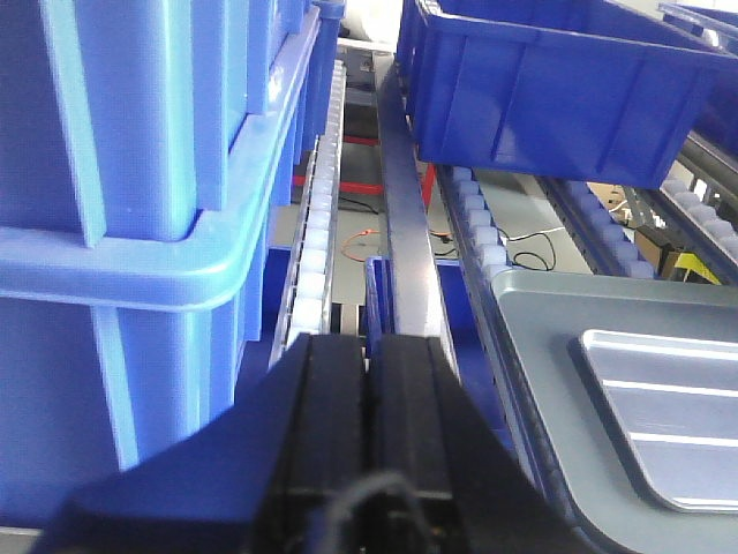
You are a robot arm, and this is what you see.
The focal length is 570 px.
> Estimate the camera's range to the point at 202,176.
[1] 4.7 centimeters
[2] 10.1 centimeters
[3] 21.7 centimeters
[3]
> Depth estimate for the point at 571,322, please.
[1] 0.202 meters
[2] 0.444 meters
[2]
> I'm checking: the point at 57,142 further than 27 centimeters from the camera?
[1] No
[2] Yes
[1]
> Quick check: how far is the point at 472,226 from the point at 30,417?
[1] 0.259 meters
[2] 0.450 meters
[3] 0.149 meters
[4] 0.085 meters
[2]
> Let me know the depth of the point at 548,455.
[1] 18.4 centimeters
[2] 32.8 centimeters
[2]
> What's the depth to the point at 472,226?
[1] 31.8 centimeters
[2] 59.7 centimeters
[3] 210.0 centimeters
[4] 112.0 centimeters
[2]
